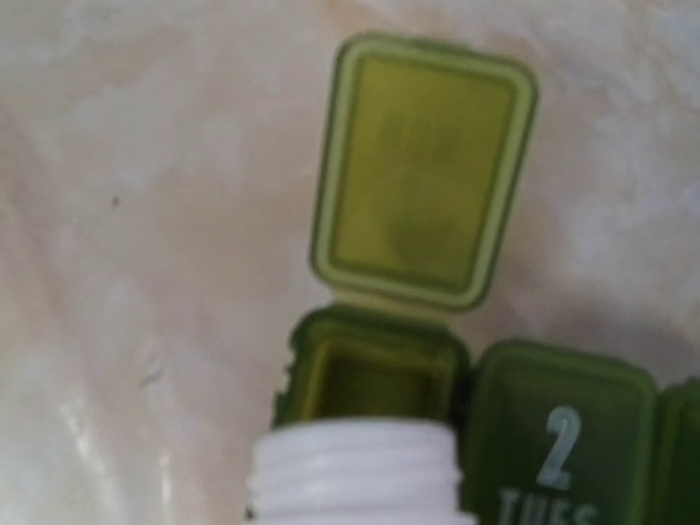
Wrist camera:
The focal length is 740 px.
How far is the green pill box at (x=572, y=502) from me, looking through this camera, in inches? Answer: 3.9
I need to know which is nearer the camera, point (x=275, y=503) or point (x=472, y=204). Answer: point (x=275, y=503)
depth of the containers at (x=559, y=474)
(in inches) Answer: 4.0
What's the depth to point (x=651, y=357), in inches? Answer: 5.2
